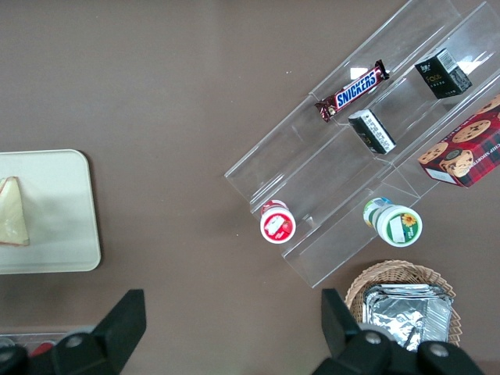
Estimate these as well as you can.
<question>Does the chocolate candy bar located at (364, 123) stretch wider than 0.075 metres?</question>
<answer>No</answer>
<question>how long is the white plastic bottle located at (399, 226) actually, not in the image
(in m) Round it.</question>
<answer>0.08 metres</answer>
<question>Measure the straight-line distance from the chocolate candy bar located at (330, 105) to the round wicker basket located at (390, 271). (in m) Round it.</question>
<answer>0.37 metres</answer>
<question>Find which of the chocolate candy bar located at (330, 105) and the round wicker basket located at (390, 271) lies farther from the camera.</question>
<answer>The round wicker basket</answer>
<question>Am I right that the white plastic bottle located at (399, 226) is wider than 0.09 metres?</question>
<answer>No</answer>
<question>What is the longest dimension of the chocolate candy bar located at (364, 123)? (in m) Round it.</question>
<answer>0.07 metres</answer>
